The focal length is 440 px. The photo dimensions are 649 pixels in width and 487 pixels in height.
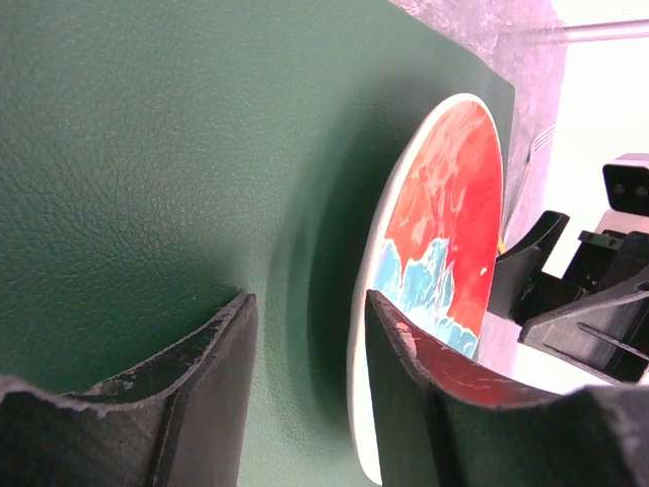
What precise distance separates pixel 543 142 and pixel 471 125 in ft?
1.448

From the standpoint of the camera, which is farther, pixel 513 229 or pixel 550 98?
pixel 550 98

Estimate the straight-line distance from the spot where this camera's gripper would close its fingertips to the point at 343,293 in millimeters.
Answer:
60

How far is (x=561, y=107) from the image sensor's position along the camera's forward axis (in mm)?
713

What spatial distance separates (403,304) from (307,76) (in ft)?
0.441

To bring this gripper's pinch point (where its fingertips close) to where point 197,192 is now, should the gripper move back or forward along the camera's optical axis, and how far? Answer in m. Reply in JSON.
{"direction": "back", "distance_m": 0.023}

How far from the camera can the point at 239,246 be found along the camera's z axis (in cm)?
14.4

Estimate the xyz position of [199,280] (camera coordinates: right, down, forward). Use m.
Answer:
(-0.038, 0.011, 0.132)

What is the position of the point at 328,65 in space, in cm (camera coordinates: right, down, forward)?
(0.1, -6.8, 16.8)

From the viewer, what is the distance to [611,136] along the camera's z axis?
27.05 inches

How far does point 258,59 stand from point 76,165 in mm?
67

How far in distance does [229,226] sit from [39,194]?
0.057 m

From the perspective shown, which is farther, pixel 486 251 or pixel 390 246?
pixel 486 251

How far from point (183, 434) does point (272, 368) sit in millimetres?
107

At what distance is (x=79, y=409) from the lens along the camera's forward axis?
4.0cm

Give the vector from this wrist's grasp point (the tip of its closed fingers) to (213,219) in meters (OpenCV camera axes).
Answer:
(-0.028, -0.026, -0.016)

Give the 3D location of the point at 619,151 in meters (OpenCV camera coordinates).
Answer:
(0.455, -0.142, 0.684)

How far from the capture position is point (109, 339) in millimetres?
110

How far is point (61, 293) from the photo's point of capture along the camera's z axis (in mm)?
98

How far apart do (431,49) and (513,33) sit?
19.8 centimetres

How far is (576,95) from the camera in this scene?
70.3 cm

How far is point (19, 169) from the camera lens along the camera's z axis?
0.287ft

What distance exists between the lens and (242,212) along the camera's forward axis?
5.63 inches

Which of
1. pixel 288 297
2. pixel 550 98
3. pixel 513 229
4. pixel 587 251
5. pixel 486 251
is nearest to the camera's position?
pixel 288 297

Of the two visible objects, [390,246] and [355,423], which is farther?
[390,246]

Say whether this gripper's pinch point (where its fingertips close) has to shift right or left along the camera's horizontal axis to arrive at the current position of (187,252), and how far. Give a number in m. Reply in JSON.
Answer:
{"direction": "left", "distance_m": 0.034}

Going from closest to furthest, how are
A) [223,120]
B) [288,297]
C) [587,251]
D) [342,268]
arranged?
[223,120] < [288,297] < [342,268] < [587,251]
